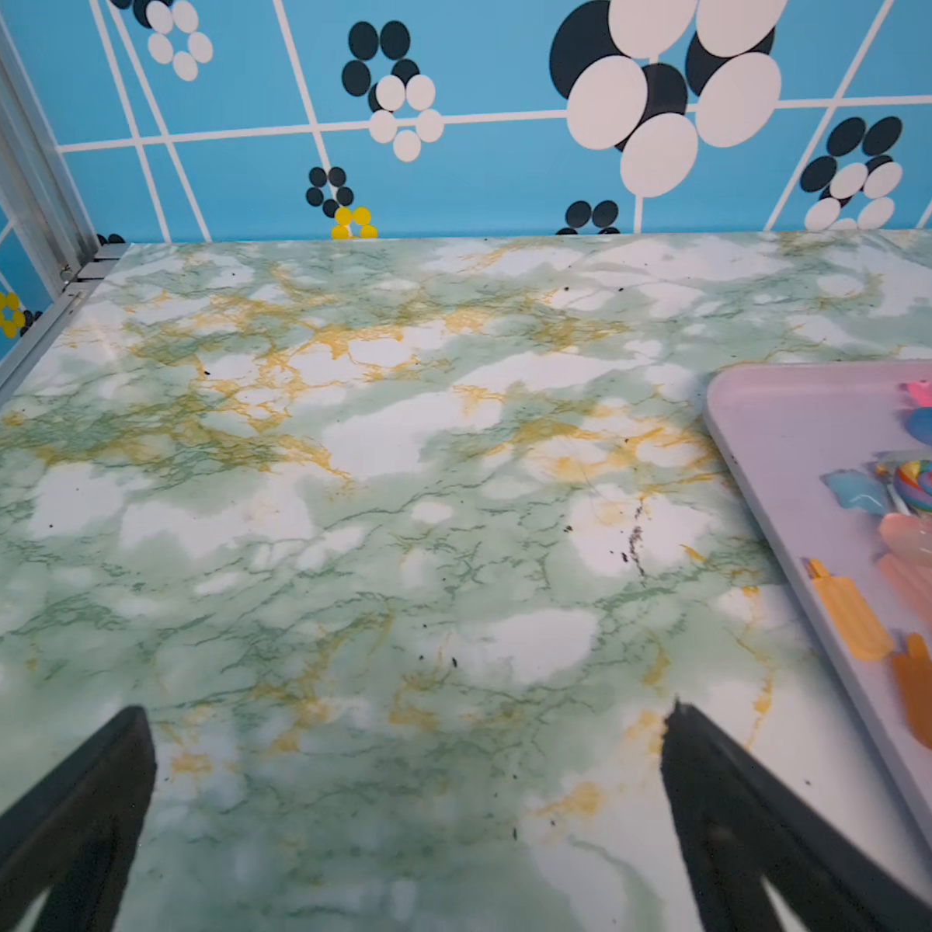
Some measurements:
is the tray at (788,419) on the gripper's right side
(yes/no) Yes.
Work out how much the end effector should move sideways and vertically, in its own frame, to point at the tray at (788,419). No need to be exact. Shift 194 millimetres right and 21 millimetres down.
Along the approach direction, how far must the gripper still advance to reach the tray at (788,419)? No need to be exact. The tray at (788,419) is 172 millimetres ahead.
